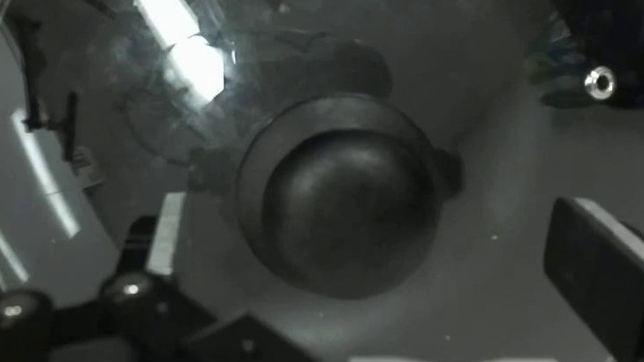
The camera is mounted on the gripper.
The distance between the lens and point column 632, row 154 is 23 centimeters.
Along the camera's viewing axis, point column 167, row 246 is 13 centimeters out.
From the viewpoint of this photo, point column 10, row 243 is 23 centimeters away.
Point column 145, row 301 sits 11 centimeters from the camera.
